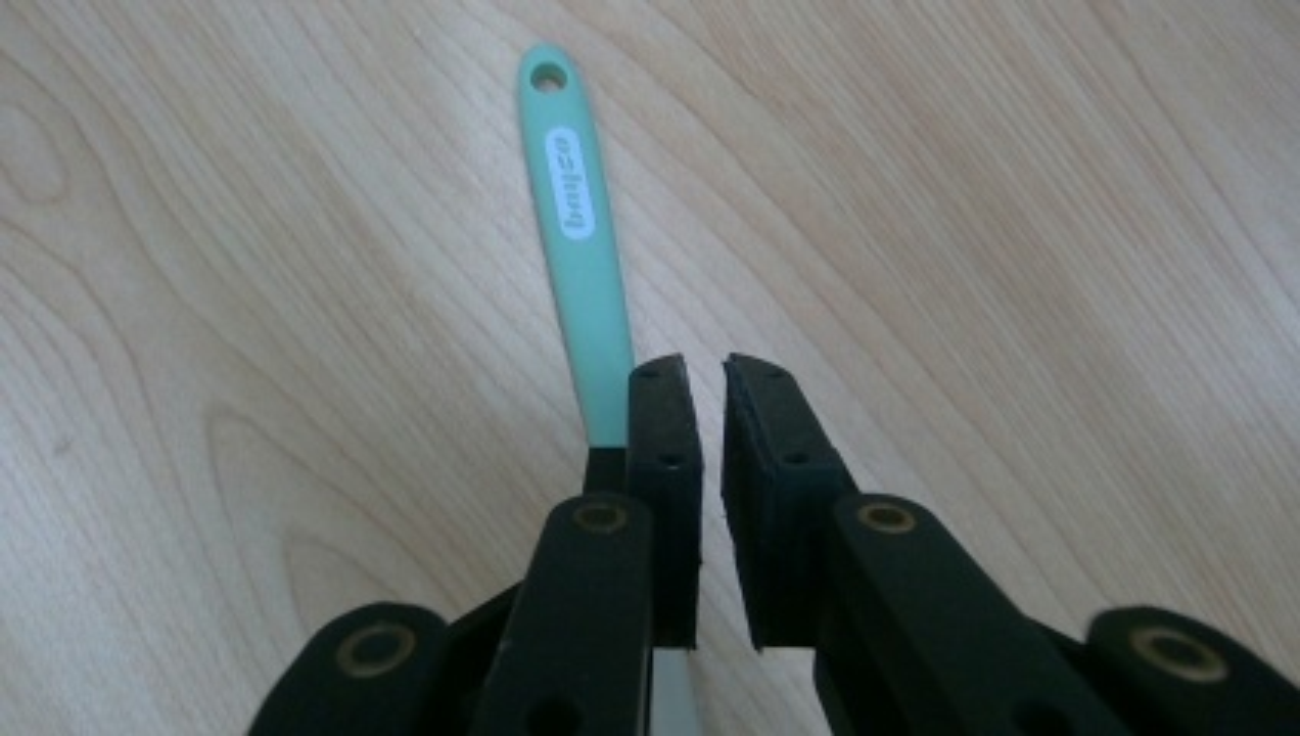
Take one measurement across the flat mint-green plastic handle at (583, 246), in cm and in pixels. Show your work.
Real size ≈ 1.5 cm
Endpoints: (543, 254), (615, 240)
Apparent size = √((615 − 543)² + (254 − 240)²) = 73 px
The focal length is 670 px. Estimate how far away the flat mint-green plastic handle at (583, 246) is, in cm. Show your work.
Distance from the camera = focal length × real size / apparent size = 670 × 1.5 / 73 = 13.8 cm
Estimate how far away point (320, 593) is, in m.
0.126
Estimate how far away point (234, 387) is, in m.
0.130
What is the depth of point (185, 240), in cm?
13.3
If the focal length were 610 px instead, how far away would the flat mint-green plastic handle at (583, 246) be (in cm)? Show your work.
Distance from the camera = focal length × real size / apparent size = 610 × 1.5 / 73 = 12.5 cm
